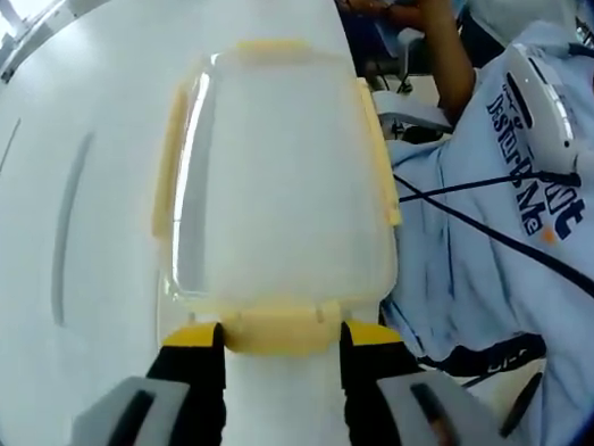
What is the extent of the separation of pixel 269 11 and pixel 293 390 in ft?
1.199

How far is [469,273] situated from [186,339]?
27.3cm

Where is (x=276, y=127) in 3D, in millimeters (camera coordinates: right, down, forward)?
(-14, -67, 160)

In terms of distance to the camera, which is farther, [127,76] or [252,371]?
[127,76]

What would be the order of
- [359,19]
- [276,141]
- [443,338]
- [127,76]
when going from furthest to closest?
[359,19]
[443,338]
[127,76]
[276,141]

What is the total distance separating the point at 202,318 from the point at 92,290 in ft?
0.334

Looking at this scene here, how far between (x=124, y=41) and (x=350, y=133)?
1.141 feet

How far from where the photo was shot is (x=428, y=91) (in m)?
0.822

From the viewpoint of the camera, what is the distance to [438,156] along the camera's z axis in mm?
294

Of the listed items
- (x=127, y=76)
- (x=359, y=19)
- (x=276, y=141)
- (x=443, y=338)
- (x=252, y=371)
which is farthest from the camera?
(x=359, y=19)

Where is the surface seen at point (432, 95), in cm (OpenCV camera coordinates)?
(61.1, -55.0, 82.4)

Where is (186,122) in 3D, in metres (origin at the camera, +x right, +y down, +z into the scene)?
(-0.082, -0.075, 0.155)

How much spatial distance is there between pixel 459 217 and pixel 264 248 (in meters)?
0.226

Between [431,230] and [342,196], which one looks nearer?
[342,196]

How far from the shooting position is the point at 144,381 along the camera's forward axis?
0.053m

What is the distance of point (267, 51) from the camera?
18.2 cm

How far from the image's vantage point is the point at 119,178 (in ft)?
0.491

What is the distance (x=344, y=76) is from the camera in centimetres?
16.9

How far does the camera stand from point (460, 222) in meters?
0.227

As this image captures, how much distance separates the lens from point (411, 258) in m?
0.266

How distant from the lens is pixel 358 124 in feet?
0.511

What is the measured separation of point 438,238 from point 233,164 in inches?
9.40
